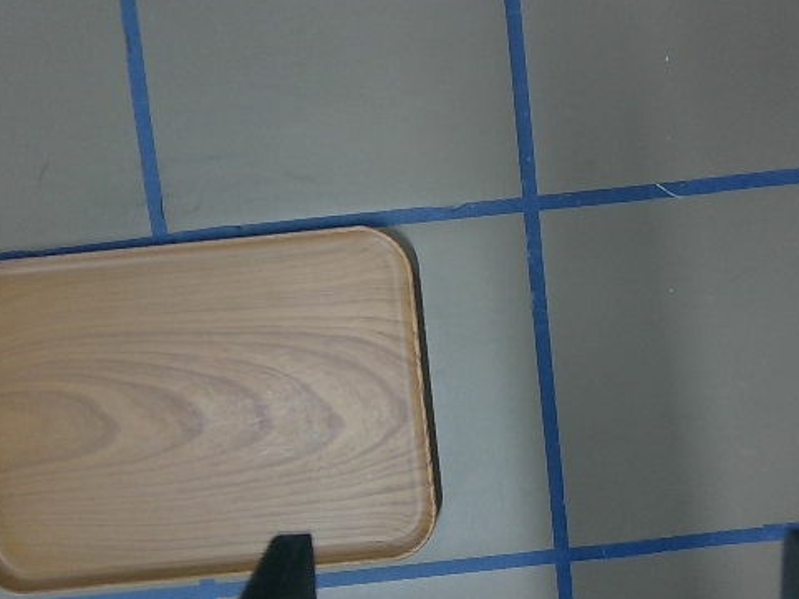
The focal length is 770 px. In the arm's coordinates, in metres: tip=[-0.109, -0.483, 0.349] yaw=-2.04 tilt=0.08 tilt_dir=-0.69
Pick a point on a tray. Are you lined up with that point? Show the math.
Tray: at (179, 405)
Where the gripper would land: (498, 342)
Error right in the picture ≈ -0.214 m
Error up in the picture ≈ -0.038 m
Picture right, in the arm's axes = (cos(yaw), sin(yaw)) = (cos(-2.04), sin(-2.04)) = (-0.452, -0.892)
Picture up, in the arm's axes = (-sin(yaw), cos(yaw)) = (0.892, -0.452)
Move = error right · picture right + error up · picture up = -0.214 · (-0.452, -0.892) + (-0.038) · (0.892, -0.452) = (0.063, 0.208) m
Target = tip + move = (-0.109, -0.483) + (0.063, 0.208) = (-0.046, -0.275) m
Distance to move = √(0.063² + 0.208²) = 0.217 m
Lined up (within 0.02 m)? 0.217 ≥ 0.02, so no
